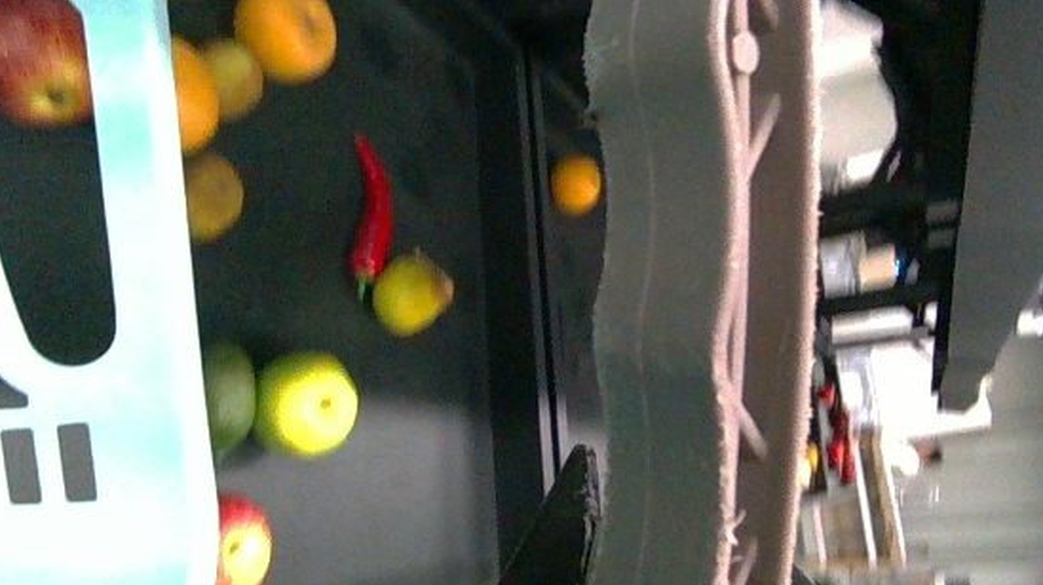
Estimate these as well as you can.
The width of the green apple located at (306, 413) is 7.6 cm.
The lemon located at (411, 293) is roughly 8.4 cm across.
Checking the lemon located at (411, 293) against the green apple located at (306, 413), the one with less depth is the green apple.
